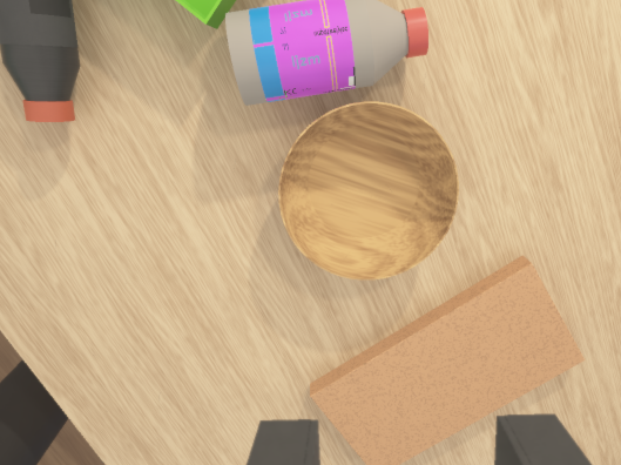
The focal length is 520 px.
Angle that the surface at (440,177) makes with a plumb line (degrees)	30
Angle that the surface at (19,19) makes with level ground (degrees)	1
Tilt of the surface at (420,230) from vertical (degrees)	33
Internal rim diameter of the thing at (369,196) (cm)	13
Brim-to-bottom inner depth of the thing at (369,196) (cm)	4
